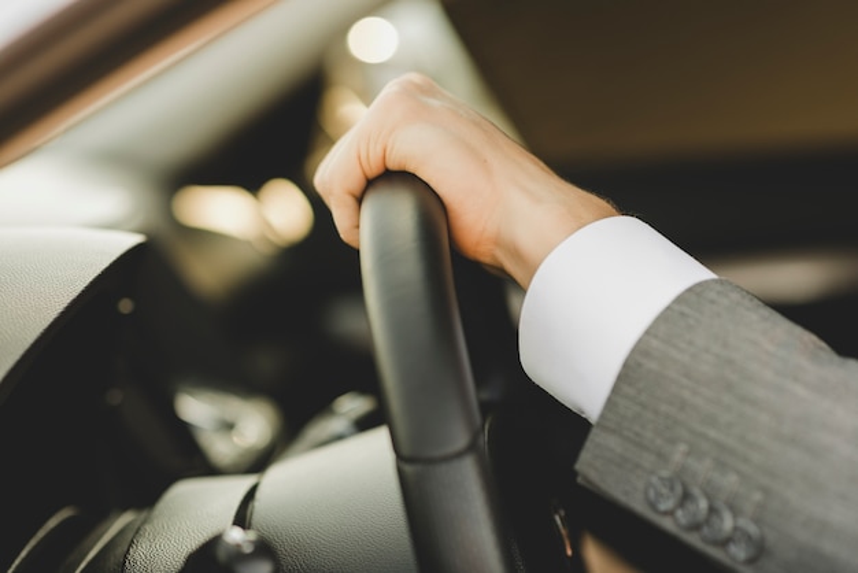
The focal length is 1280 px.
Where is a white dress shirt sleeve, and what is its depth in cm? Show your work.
Position in the image: (598, 307)
Edge pixels: (540, 384), (655, 230)
Apparent size = sqrt((655 - 540)^2 + (384 - 230)^2) = 192 px
True size ≈ 9.8 cm
Depth = focal length * true size / apparent size = 1280 * 9.8 / 192 = 65.3 cm
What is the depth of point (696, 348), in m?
0.611
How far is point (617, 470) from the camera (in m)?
0.615
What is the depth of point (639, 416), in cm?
61.4
